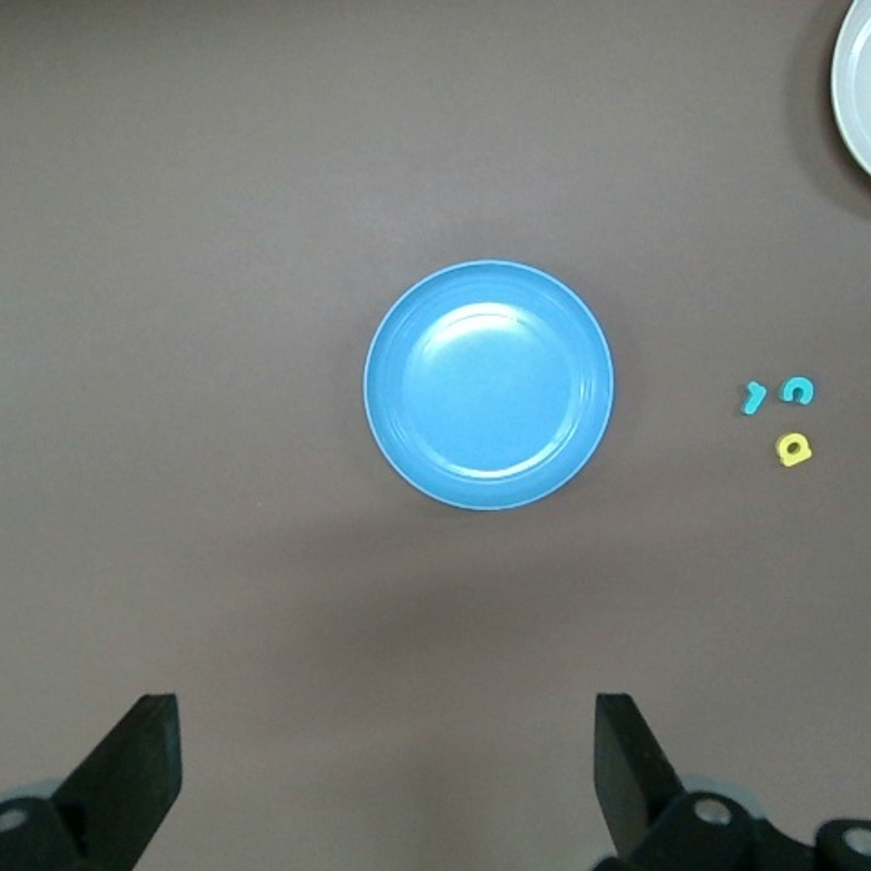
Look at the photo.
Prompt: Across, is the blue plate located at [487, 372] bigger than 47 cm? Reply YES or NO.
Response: NO.

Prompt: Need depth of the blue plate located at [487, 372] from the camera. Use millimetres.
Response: The depth is 572 mm.

